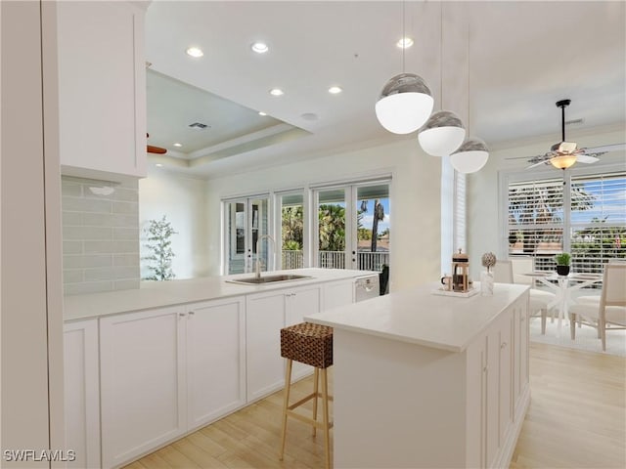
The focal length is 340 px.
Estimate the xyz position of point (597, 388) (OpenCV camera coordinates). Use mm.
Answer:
(2361, 1280, 2854)

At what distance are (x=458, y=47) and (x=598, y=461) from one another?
9.46 ft

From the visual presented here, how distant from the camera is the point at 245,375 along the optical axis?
2492 millimetres

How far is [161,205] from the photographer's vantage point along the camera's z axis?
7.06 metres

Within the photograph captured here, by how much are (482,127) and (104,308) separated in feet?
15.6

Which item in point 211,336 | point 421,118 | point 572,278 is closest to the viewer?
point 421,118

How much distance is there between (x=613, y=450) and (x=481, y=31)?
2831 millimetres

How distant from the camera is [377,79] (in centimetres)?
319

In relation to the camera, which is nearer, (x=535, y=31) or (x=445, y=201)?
(x=535, y=31)

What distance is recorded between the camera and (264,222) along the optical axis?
700cm

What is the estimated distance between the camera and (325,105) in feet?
12.5

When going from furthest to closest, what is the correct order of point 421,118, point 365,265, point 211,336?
point 365,265 → point 211,336 → point 421,118

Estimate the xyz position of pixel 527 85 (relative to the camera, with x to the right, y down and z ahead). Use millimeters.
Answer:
(2099, -1458, 3357)

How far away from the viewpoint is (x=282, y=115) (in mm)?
4125

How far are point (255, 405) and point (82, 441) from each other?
1.13 metres

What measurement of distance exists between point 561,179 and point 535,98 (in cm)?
200

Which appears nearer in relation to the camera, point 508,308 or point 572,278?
point 508,308

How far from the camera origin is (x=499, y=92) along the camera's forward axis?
351 centimetres

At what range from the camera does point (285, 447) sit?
2043mm

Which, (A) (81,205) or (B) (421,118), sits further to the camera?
(A) (81,205)

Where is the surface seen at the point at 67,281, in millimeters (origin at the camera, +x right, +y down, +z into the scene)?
(-1582, 305, 2209)

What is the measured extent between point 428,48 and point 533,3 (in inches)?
28.4

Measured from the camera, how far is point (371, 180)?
5.23 metres
